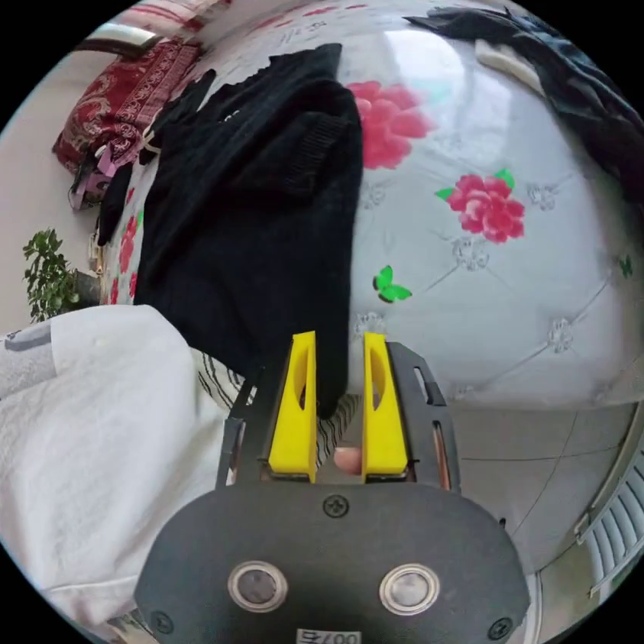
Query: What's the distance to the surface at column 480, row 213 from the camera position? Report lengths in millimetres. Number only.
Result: 157
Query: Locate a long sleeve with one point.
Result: column 258, row 218
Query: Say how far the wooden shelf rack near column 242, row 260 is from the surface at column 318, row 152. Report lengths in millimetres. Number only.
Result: no wooden shelf rack in this image
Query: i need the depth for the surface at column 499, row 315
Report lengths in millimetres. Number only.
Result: 151
